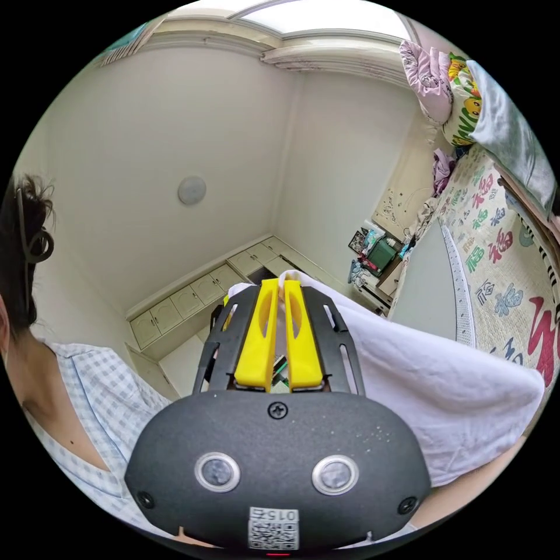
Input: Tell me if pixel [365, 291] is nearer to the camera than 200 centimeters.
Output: No.
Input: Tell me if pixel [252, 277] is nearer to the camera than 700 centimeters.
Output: Yes.
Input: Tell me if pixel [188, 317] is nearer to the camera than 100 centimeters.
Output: No.
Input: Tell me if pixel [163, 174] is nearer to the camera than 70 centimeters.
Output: No.
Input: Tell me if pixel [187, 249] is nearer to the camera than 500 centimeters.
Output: Yes.
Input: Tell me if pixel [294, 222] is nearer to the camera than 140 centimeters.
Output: No.
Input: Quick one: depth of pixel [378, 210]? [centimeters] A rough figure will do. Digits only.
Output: 201
